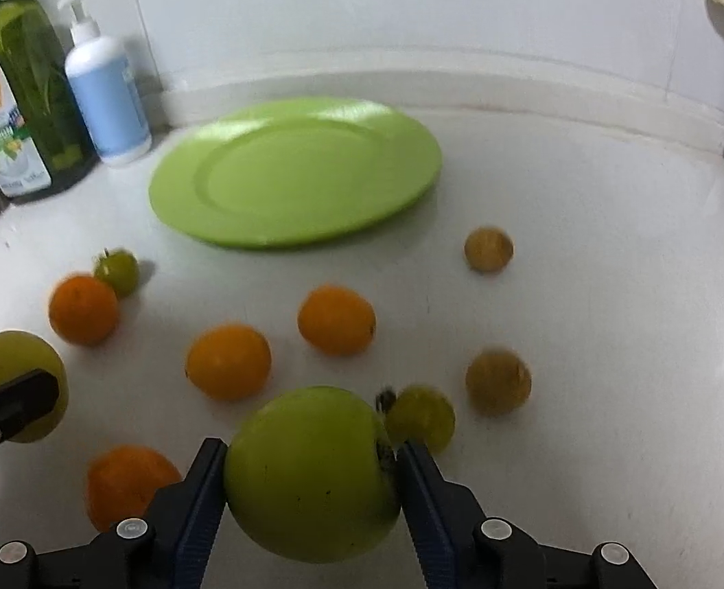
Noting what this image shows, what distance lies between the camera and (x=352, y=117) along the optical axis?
14.17 inches

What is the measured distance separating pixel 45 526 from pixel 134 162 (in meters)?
0.347

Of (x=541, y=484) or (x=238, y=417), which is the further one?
(x=238, y=417)

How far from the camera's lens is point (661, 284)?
237mm

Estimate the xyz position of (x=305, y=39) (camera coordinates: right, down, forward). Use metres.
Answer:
(-0.048, -0.258, 0.369)

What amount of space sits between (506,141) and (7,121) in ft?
1.521

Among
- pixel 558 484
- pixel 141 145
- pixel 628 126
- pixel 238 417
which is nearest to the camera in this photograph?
pixel 558 484

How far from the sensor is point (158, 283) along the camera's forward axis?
243 mm

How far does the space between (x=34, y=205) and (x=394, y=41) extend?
0.404 metres

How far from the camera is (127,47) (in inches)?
13.73

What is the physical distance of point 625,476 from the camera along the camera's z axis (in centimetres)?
15.4

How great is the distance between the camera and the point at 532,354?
0.201 metres

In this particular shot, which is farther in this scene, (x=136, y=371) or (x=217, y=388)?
(x=136, y=371)

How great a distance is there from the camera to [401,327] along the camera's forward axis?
215 mm

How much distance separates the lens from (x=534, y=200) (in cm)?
29.4

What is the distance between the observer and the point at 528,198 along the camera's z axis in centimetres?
29.5

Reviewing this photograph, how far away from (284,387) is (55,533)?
5.30 inches

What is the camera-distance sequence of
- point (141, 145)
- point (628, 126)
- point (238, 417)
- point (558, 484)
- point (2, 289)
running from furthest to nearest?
point (628, 126), point (141, 145), point (2, 289), point (238, 417), point (558, 484)

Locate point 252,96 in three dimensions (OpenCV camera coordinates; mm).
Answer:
(-108, -209, 399)

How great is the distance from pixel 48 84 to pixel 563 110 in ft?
1.719

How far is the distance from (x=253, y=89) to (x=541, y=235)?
313 millimetres

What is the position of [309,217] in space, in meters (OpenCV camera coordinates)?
(-0.032, -0.048, 0.262)

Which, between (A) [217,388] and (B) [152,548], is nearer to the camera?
(B) [152,548]
